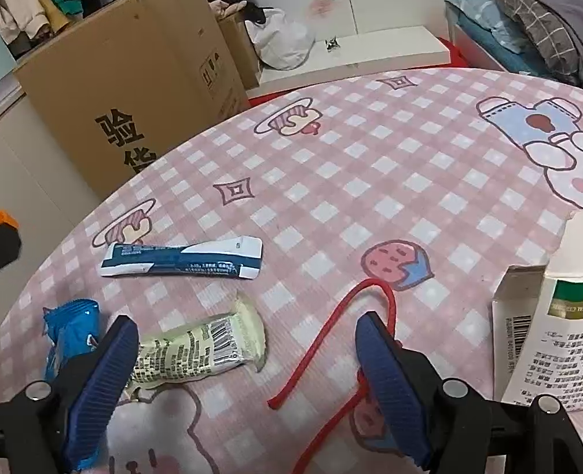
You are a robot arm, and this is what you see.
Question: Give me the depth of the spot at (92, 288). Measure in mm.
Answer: 193

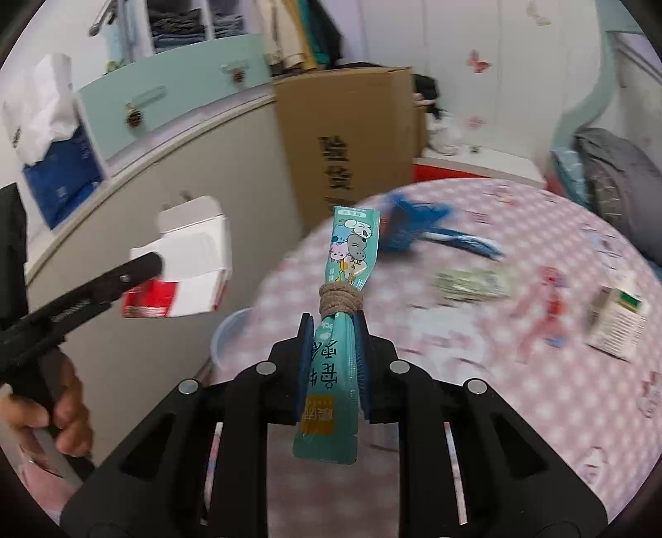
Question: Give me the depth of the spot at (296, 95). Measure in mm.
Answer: 750

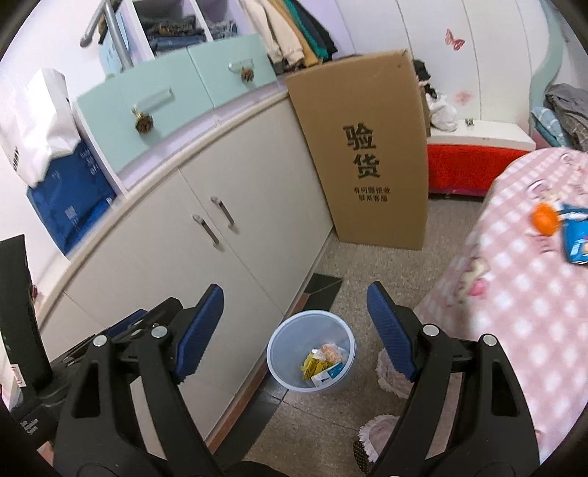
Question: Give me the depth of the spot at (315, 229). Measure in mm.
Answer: 1009

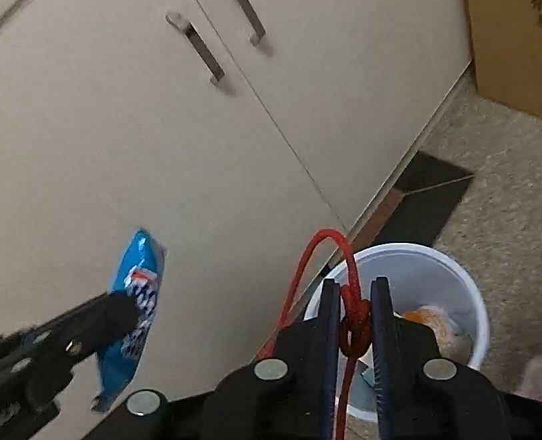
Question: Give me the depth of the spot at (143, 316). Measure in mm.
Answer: 167

